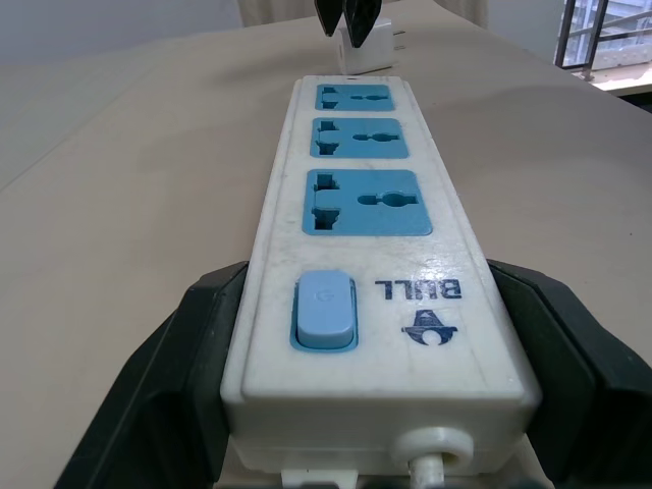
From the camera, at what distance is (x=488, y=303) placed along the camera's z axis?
0.262 feet

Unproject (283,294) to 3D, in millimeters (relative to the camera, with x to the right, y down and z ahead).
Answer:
(-9, 10, 82)

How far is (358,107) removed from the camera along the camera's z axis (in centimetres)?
17.0

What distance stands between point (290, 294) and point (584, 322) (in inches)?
2.06

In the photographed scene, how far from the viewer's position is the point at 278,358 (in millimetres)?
71

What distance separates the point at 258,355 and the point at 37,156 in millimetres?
305

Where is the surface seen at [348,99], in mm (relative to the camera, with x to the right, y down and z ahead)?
(10, -66, 179)

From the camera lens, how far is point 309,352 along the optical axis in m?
0.07

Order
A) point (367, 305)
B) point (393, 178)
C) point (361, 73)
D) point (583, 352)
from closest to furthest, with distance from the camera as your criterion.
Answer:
point (583, 352) → point (367, 305) → point (393, 178) → point (361, 73)

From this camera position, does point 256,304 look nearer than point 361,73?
Yes

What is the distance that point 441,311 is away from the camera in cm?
7.9

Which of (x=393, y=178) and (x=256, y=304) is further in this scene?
(x=393, y=178)

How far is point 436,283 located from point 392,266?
1.0cm

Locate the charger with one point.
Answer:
(369, 43)

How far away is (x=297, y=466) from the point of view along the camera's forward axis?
78mm

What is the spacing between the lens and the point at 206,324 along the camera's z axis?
6.8cm

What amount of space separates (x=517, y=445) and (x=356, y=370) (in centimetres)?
3.4

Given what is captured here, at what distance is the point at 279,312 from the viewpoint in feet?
0.26
